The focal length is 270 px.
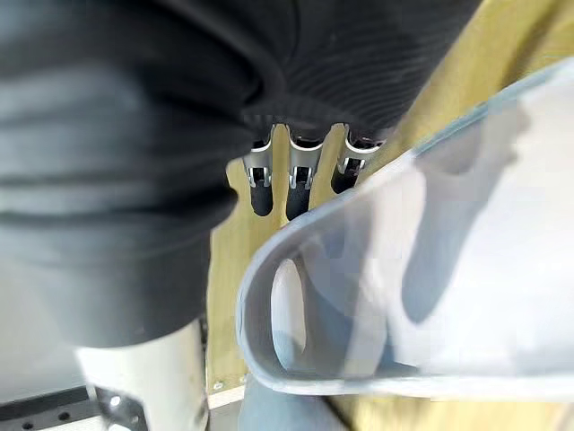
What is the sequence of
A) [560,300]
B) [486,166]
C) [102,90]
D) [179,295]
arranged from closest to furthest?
[102,90] < [179,295] < [560,300] < [486,166]

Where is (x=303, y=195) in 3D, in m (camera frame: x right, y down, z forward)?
(0.014, -0.018, 0.160)

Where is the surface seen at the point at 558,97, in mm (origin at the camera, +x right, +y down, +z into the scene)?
(106, -48, 99)

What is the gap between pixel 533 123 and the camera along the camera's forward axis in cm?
10.2

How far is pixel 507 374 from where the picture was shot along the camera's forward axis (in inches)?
3.75

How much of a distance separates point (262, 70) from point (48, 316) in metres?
0.26

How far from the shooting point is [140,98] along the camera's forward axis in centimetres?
3.8

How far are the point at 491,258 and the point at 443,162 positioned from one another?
0.04 m

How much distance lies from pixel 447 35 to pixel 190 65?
0.05 metres

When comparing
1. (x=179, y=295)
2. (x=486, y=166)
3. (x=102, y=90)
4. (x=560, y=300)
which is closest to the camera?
(x=102, y=90)

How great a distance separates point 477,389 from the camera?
10.0 cm

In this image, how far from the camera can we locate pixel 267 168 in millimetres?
139

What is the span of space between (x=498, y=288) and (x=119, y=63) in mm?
134

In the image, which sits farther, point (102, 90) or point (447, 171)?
point (447, 171)

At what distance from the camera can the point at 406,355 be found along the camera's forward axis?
0.13 m

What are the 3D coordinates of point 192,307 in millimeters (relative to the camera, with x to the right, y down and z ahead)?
(-20, 19, 62)

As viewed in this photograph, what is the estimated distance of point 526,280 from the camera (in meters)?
0.10

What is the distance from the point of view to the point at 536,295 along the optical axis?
93 millimetres

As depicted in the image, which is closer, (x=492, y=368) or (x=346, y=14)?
(x=346, y=14)

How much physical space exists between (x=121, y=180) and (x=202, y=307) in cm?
3.7

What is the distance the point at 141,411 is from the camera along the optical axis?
0.06m

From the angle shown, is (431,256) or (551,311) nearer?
(551,311)

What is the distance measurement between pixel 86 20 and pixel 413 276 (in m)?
0.14
